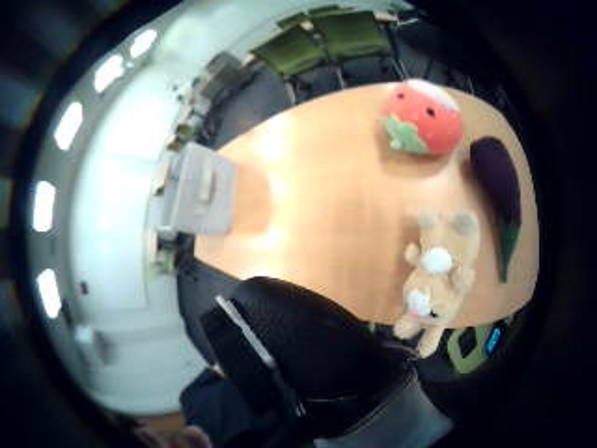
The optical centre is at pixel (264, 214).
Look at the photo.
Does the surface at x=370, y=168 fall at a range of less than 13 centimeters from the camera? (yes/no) No.
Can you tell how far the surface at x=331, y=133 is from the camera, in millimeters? 255 millimeters or so.
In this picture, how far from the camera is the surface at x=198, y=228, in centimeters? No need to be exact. That's 34 centimeters.
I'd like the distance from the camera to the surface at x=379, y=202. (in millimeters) The camera is 188 millimeters from the surface at x=379, y=202.
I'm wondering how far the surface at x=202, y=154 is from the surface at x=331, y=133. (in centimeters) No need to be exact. Roughly 31 centimeters in a straight line.
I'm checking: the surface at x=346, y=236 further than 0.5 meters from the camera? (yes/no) No.
